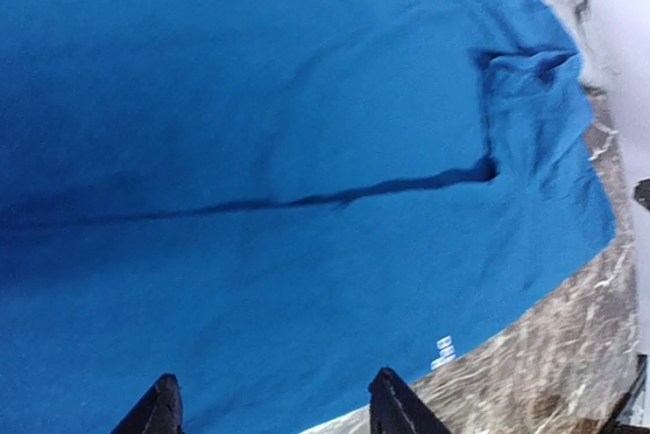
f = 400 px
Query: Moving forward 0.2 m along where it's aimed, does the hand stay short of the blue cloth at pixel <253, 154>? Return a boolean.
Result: False
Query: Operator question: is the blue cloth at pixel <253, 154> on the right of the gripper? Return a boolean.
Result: False
